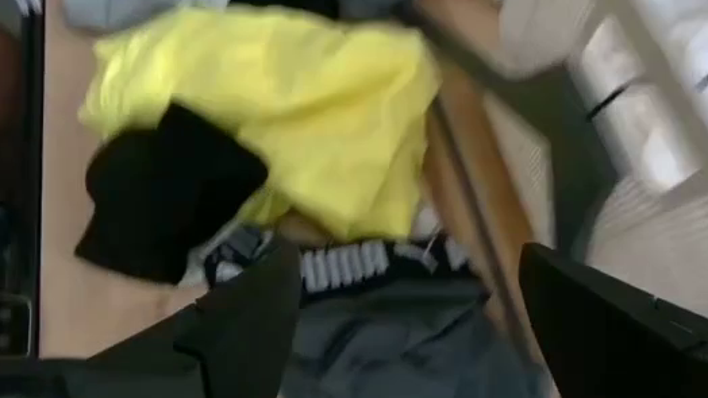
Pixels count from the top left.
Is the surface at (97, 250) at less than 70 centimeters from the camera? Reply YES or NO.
YES
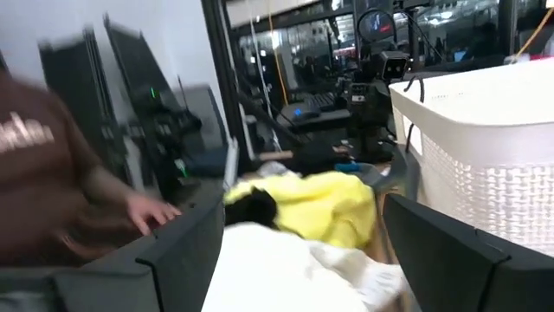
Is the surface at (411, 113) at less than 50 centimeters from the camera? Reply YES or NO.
YES
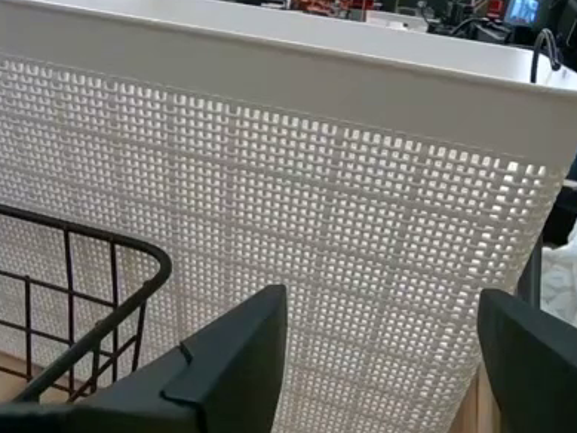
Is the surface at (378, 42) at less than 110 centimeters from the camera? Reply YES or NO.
YES
